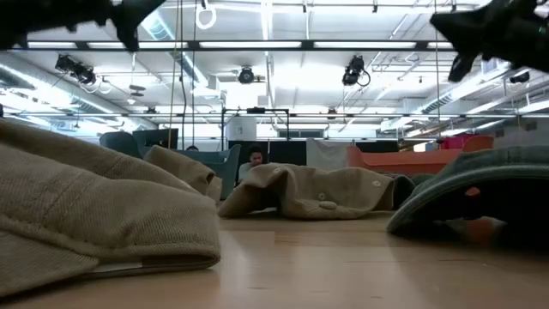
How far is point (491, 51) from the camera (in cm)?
41.4
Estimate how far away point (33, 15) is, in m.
0.369
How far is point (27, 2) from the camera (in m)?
0.359
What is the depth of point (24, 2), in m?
0.359
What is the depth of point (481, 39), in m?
0.431
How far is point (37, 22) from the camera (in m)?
0.377
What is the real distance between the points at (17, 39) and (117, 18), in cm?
12.7
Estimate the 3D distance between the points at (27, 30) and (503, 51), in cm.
67.5
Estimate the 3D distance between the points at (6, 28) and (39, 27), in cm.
3.6
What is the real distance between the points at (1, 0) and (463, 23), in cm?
62.5
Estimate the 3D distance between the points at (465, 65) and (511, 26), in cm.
9.4
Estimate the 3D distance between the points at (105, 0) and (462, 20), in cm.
51.9
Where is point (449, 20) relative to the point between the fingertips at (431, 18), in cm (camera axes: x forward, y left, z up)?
-1.9, -1.5, -1.2
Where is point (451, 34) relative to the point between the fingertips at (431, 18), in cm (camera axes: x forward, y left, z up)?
-0.7, -2.7, -2.8
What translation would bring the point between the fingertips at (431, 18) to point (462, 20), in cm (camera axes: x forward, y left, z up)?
-2.5, -3.2, -1.5
